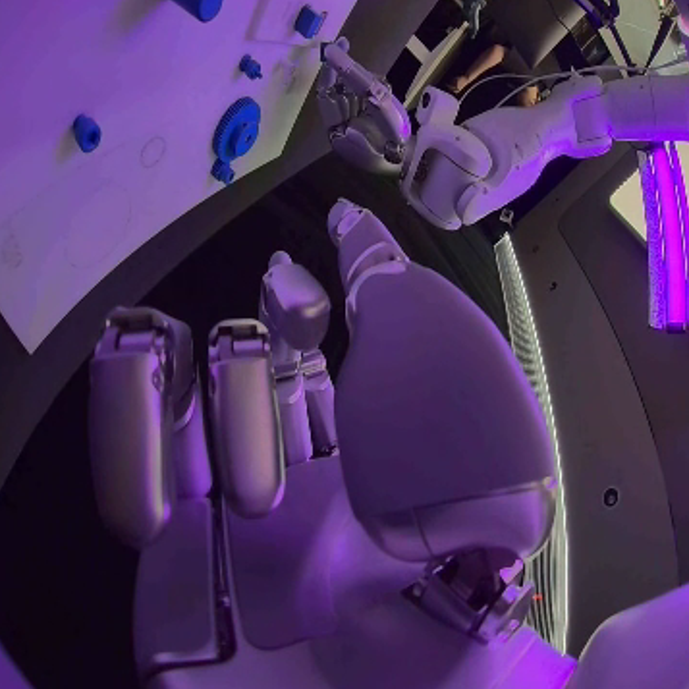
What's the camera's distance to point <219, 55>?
0.130 m
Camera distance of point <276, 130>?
0.304 m
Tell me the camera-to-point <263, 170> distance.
0.381 m
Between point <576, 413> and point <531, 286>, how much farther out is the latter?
0.733 m
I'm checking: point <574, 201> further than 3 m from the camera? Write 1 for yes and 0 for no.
0
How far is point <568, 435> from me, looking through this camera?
1.112 m
